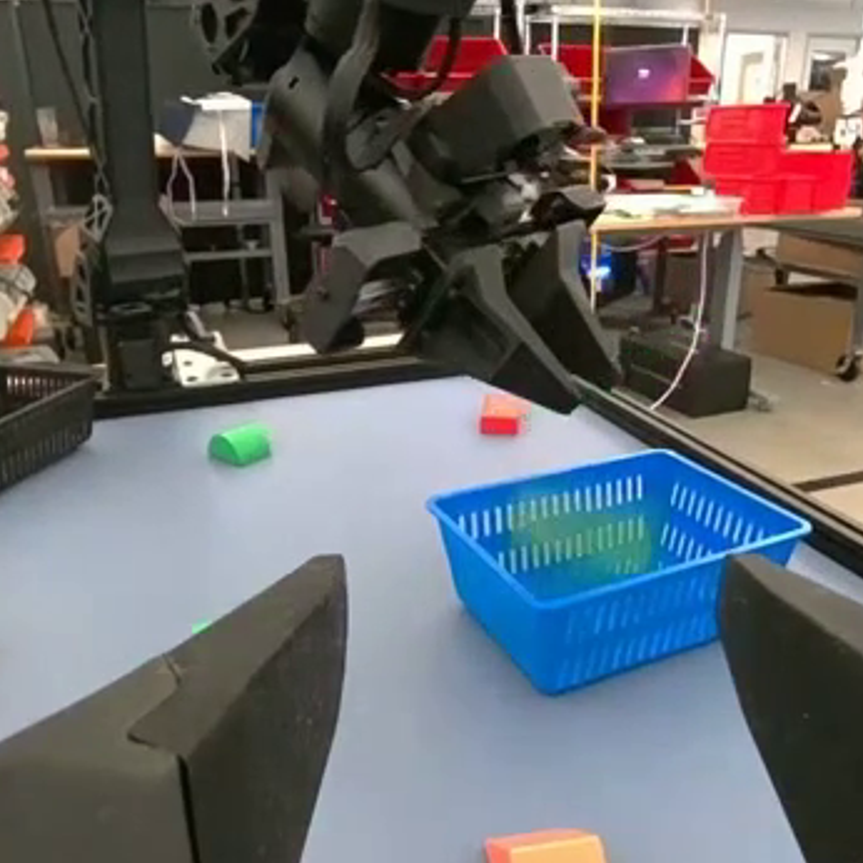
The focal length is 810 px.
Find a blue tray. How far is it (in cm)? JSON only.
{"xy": [592, 547], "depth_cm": 44.3}
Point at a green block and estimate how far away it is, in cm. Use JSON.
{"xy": [243, 445], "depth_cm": 58.3}
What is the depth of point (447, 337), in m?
0.341
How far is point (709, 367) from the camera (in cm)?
303.5
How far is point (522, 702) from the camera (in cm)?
34.2
